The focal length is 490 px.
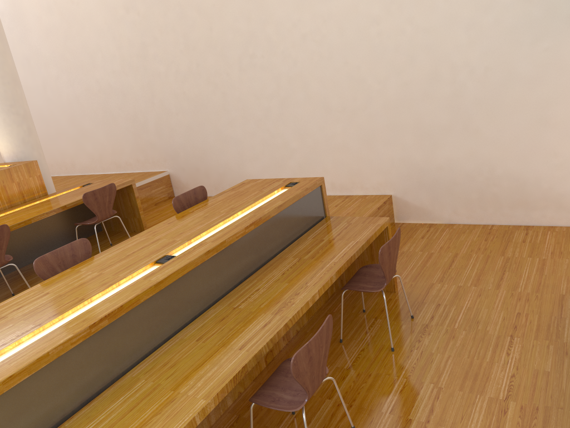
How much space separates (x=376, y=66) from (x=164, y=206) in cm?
324

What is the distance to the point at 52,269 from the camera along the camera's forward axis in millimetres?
2924

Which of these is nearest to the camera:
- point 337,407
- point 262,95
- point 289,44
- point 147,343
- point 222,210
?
point 147,343

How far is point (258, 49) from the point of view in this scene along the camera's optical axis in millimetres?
5428

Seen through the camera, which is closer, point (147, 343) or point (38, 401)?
point (38, 401)

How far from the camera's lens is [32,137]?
18.4 feet

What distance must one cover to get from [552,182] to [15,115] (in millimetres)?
5503

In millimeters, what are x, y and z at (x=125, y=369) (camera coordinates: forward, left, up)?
(2296, 742, -721)

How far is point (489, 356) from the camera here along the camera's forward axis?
2.89 m

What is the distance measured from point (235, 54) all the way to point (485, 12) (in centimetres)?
267

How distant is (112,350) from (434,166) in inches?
143

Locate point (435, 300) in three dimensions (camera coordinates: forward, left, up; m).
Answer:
(3.60, -1.10, -0.63)

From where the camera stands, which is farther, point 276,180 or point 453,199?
point 453,199

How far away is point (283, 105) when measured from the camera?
217 inches

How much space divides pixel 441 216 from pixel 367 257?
153 cm

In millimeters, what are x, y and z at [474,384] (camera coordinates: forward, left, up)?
(2692, -1034, -927)

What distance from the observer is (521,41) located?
4131 millimetres

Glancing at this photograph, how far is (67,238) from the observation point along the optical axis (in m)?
5.45

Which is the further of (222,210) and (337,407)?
(222,210)

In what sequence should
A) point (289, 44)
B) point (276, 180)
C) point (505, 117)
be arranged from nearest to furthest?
point (276, 180) < point (505, 117) < point (289, 44)

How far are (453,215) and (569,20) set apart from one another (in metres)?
1.95

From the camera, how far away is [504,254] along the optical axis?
4.12 metres

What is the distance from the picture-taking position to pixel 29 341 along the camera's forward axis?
6.95 feet
